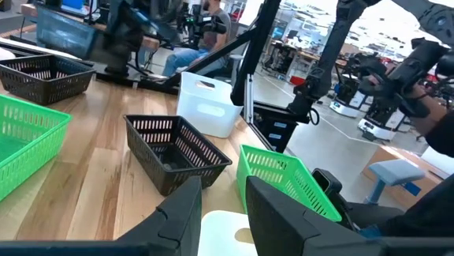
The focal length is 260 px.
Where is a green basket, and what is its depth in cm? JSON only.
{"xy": [8, 131], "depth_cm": 35.0}
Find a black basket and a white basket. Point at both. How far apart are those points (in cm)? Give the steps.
Black basket: pixel (176, 154), depth ≈ 46.5 cm
White basket: pixel (206, 107), depth ≈ 54.9 cm
Offset in the image plane ≈ 11.3 cm
Depth offset = 54.9 - 46.5 = 8.4 cm
Distance = √(offset in the image plane² + depth offset²) = √(11.3² + 8.4²) = 14.1 cm
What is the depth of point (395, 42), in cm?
334.5
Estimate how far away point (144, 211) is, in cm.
32.2
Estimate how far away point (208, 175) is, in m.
0.374
